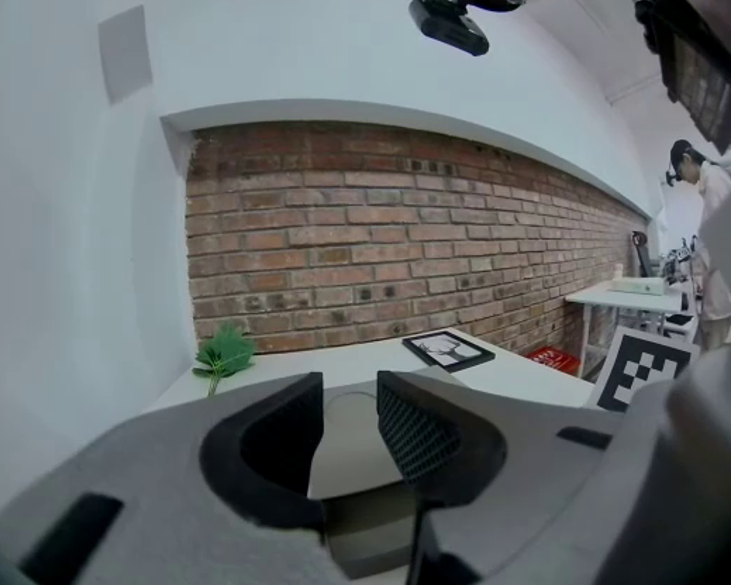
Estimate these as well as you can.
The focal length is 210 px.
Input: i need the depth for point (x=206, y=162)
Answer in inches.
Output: Around 18.0 in.
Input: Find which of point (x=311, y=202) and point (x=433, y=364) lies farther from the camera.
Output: Point (x=311, y=202).
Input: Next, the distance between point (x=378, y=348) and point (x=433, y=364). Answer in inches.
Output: Around 6.9 in.
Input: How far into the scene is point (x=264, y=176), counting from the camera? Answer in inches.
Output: Around 20.2 in.
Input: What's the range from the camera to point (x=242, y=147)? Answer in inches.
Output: Around 19.0 in.
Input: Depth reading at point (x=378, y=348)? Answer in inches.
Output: Around 23.4 in.
